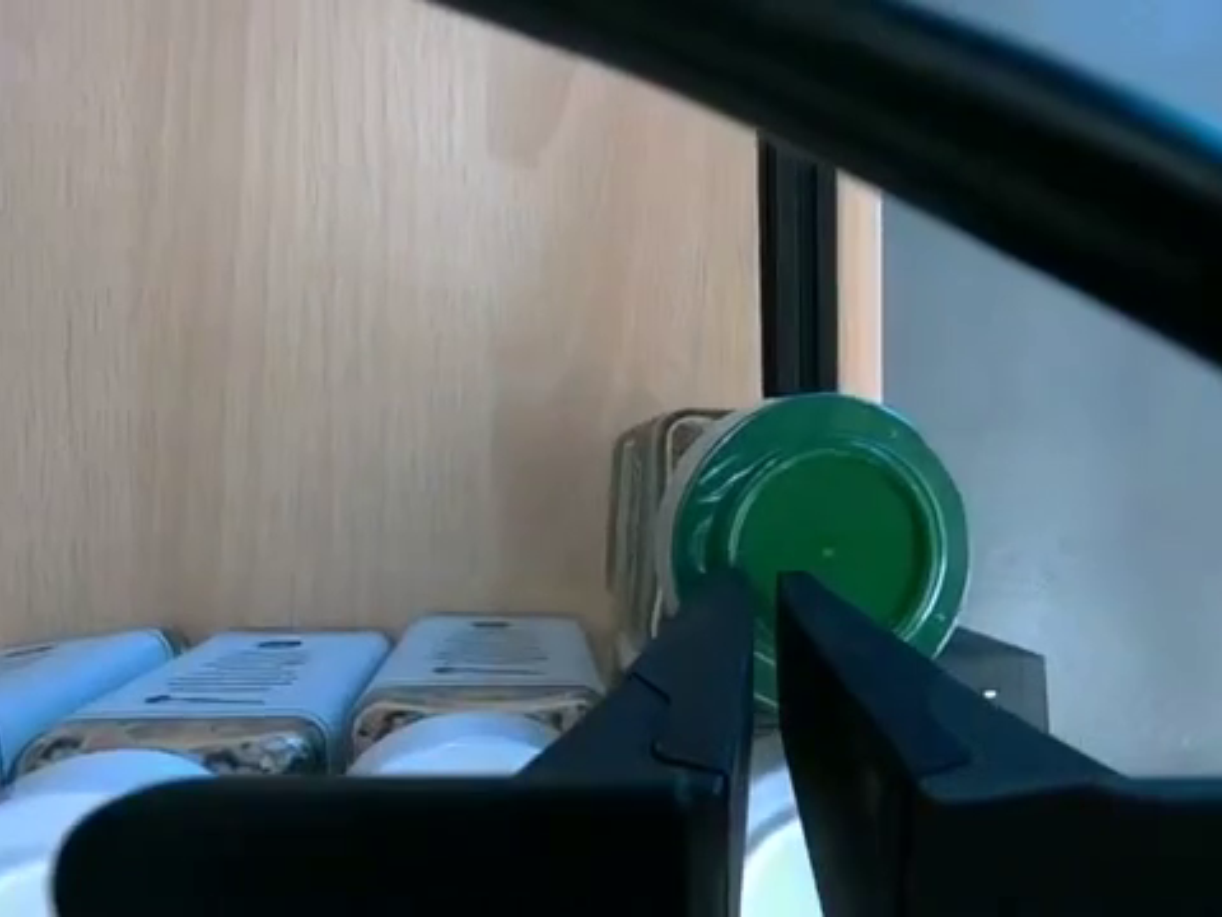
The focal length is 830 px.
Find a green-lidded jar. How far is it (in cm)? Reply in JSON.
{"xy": [810, 487], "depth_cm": 10.9}
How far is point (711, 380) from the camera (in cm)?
21.4
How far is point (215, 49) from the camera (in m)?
0.19
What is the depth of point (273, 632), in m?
0.19
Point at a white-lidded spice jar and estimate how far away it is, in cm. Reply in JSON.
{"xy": [245, 704], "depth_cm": 13.3}
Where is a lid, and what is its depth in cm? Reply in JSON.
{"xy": [495, 755], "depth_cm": 10.8}
